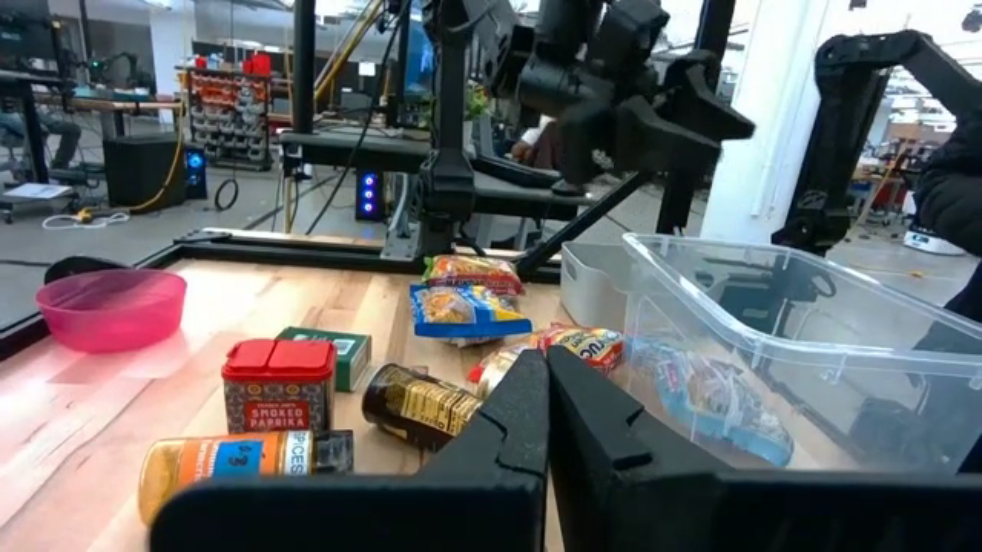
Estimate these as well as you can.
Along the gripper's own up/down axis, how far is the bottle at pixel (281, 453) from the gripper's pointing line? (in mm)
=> down by 136 mm
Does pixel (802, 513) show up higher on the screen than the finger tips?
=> no
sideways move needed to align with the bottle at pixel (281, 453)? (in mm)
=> left by 134 mm
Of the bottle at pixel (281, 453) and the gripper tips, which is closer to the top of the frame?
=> the gripper tips
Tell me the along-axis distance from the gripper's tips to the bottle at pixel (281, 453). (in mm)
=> 137 mm
